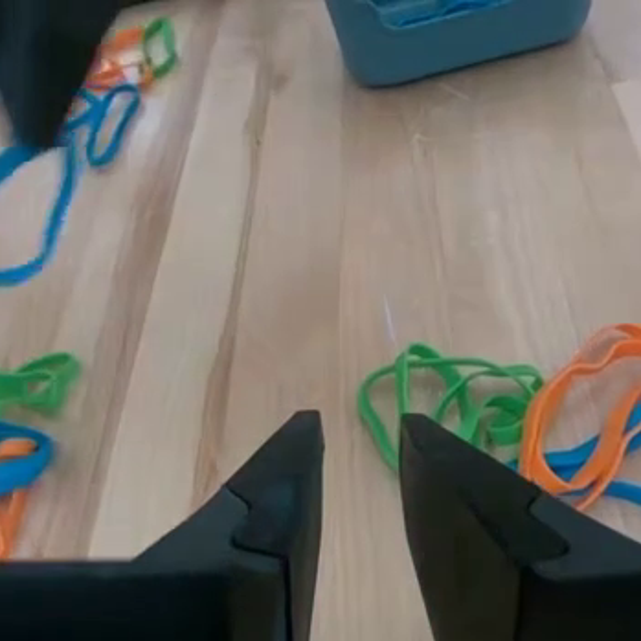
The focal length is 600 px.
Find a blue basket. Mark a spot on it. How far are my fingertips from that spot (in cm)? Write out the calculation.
Where the fingertips would meet: pixel (366, 434), depth ≈ 10.9 cm
Blue basket: pixel (410, 39), depth ≈ 31.3 cm
Ahead = object depth - fingertip depth = 31.3 - 10.9 = 20.4 cm
Right of the fingertips ≈ 4.3 cm
Down from the fingertips ≈ -17.3 cm
Straight-line distance = sqrt(ahead^2 + right^2 + down^2) = sqrt(20.4^2 + 4.3^2 + (-17.3)^2) = 27.1 cm
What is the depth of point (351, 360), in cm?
24.3
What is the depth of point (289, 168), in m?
0.32
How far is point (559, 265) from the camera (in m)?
0.25
